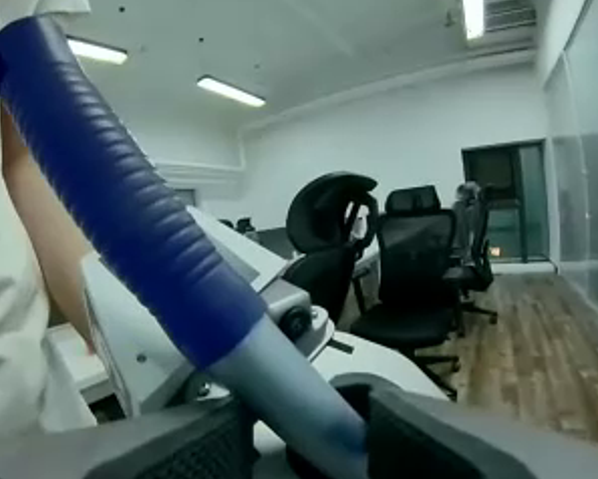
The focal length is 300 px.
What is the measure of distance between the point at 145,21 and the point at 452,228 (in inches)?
145.21

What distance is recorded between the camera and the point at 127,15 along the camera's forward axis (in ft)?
8.557

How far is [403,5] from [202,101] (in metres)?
3.334

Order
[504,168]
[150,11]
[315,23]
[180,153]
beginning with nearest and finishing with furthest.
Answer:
[150,11] → [315,23] → [504,168] → [180,153]

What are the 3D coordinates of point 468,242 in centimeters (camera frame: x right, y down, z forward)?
(165.8, 2.5, 275.5)

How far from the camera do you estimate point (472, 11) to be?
7.356ft

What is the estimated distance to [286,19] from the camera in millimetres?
3220

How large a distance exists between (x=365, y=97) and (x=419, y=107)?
854mm

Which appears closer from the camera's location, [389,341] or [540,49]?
[389,341]

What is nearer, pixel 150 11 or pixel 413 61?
pixel 150 11

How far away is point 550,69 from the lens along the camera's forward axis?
8.312 ft

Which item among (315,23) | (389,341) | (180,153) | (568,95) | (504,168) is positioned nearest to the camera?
(389,341)

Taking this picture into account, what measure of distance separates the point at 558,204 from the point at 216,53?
4.856 meters

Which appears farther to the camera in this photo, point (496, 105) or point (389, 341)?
point (496, 105)

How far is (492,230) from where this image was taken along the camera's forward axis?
158.32 inches

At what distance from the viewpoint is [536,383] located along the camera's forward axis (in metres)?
1.389

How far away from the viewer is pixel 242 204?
18.995 ft

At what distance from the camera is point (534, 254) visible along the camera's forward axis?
12.379 ft

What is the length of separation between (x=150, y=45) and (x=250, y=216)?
3.336 m

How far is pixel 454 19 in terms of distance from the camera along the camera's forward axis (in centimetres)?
255.7

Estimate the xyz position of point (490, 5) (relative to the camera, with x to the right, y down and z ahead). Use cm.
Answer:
(212.0, -264.9, 257.8)

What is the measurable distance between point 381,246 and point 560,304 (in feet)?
6.788

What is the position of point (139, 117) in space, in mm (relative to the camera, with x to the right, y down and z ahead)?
(-2199, -1686, 3801)
